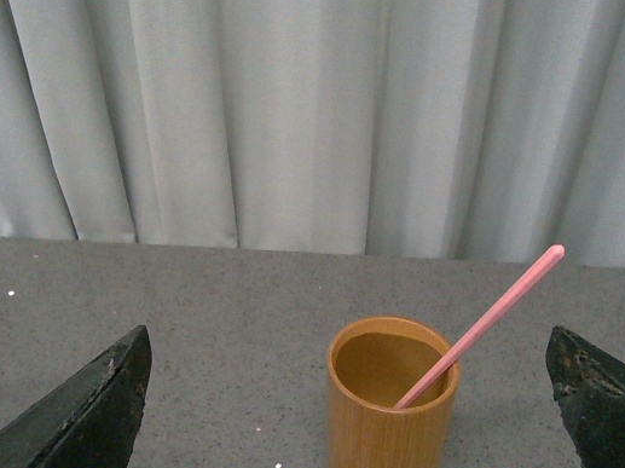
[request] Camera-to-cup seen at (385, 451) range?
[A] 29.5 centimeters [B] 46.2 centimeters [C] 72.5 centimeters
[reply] A
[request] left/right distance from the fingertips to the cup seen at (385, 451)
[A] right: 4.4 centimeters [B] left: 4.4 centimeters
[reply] A
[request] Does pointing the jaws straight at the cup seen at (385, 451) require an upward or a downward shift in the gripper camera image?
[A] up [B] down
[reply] B
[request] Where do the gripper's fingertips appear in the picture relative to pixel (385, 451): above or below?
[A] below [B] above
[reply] B
